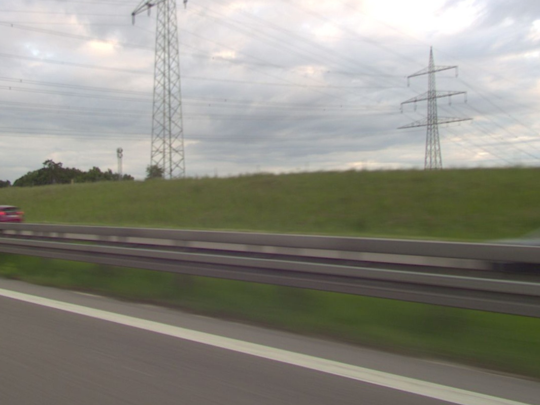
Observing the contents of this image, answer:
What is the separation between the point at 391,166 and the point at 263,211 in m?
10.6

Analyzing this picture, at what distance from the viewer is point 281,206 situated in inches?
1233

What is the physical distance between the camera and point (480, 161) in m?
33.4

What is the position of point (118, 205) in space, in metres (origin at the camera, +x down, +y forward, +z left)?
(0.24, 41.25, 12.68)

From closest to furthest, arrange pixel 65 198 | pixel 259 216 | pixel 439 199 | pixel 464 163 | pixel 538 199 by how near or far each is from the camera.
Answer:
pixel 538 199, pixel 439 199, pixel 259 216, pixel 464 163, pixel 65 198

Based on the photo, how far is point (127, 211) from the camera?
3793 cm

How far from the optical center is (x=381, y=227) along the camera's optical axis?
2558 centimetres

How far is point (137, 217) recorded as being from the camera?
35652 mm

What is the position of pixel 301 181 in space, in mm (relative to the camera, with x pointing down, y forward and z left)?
(-1426, 36633, -2199)

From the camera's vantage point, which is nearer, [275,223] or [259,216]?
[275,223]

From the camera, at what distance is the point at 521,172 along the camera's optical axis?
3021 centimetres

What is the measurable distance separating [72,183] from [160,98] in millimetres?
21806

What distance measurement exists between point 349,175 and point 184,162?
43.2 meters

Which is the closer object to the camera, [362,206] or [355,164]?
[362,206]

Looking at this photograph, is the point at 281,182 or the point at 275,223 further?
the point at 281,182

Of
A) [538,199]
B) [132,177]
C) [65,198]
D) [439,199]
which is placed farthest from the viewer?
[132,177]

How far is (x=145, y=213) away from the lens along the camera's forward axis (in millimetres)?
36305

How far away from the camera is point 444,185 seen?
1175 inches

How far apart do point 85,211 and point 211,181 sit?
35.8 ft

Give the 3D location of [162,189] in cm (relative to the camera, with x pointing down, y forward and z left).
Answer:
(-116, 4431, 960)

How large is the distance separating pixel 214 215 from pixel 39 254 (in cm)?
2275

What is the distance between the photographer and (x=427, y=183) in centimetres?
3074

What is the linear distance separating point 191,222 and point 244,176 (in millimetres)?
11350
